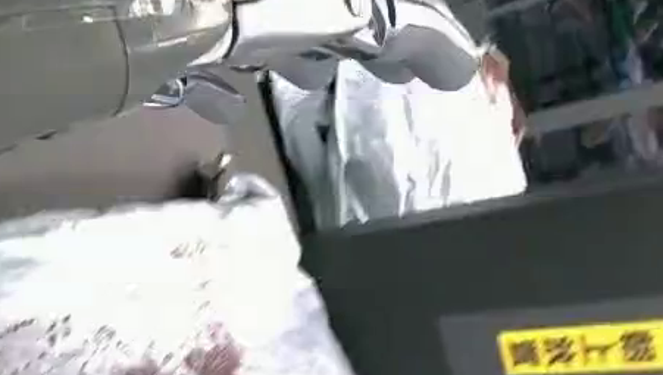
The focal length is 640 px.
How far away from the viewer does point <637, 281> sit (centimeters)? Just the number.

28.5

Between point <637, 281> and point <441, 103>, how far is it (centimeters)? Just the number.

26.1

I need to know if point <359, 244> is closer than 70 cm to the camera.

Yes.

